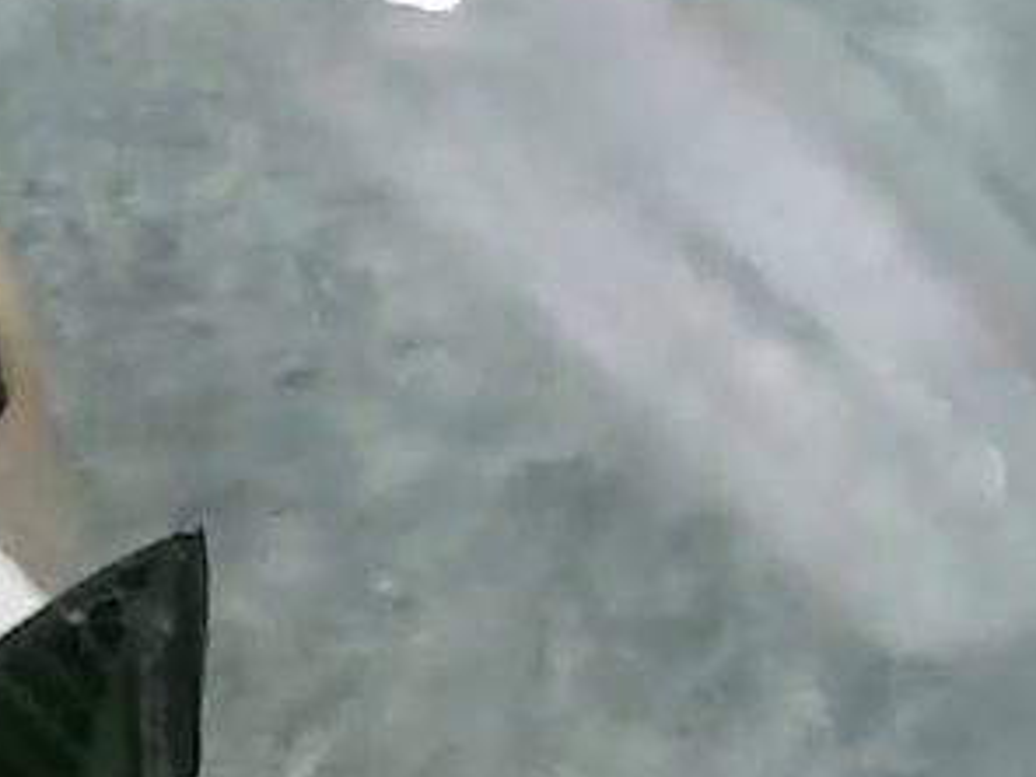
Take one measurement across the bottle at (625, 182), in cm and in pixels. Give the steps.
True size: about 4.6 cm
Edge pixels: (515, 301), (793, 1)
Apparent size = sqrt((793 - 515)^2 + (301 - 1)^2) = 409 px
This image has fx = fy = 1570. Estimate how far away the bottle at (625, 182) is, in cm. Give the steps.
Distance from the camera = focal length * true size / apparent size = 1570 * 4.6 / 409 = 17.7 cm
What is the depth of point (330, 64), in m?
0.176
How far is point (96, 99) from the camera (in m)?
0.181
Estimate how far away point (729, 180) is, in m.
0.178
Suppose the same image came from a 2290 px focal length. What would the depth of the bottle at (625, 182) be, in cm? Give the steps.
Distance from the camera = focal length * true size / apparent size = 2290 * 4.6 / 409 = 25.8 cm
